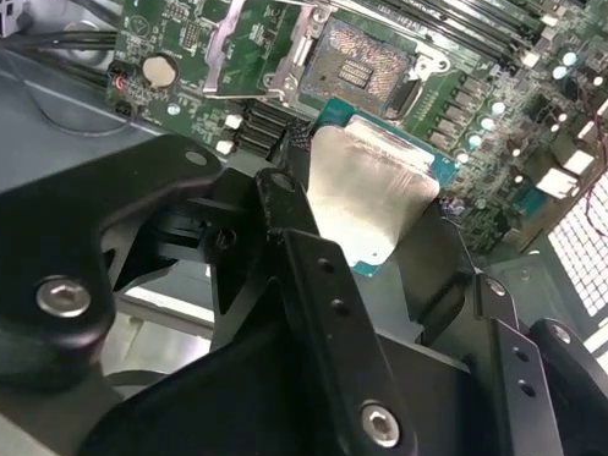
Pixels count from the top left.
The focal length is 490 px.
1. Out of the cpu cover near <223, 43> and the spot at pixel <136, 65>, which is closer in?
The cpu cover near <223, 43>
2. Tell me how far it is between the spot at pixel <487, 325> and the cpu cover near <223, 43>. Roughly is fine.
22 centimeters
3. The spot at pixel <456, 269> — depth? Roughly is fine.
12 centimeters
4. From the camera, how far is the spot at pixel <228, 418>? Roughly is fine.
6 centimeters
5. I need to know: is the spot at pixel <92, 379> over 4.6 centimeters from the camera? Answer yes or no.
Yes
